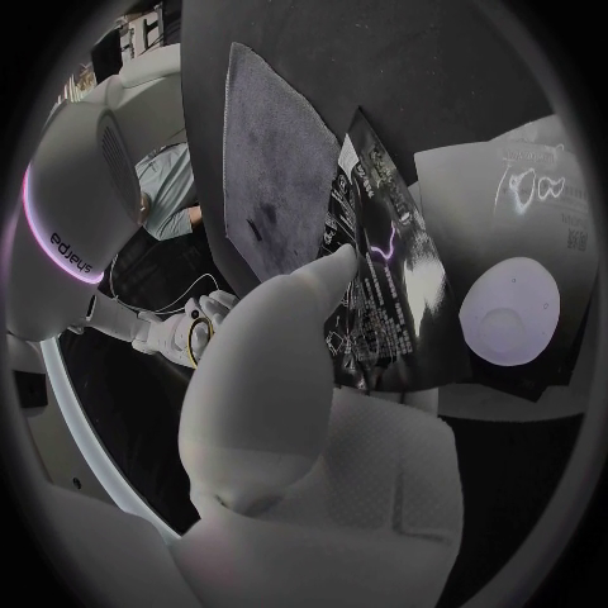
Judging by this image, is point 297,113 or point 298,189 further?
point 298,189

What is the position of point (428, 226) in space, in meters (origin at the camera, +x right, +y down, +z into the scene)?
(0.084, -0.043, 0.094)

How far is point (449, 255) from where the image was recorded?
9.3 cm

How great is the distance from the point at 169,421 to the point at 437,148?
67.82 inches

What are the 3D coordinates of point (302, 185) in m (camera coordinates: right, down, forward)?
(-0.003, -0.094, 0.152)

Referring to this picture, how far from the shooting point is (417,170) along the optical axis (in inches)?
3.19

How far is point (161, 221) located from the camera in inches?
27.42

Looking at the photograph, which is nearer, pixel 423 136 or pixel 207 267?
pixel 423 136

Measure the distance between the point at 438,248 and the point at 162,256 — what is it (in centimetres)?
173.5

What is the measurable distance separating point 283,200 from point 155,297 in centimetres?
146.2

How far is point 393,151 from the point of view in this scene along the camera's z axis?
0.280ft

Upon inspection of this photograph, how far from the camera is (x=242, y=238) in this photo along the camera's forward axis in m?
0.324

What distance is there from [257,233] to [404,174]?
0.229 meters

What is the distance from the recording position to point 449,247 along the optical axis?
3.55 inches

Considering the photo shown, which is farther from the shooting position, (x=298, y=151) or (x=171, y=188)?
(x=171, y=188)

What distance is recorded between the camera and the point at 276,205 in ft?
0.639

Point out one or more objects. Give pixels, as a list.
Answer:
- packet (385,298)

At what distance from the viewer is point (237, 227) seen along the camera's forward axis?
0.310 meters
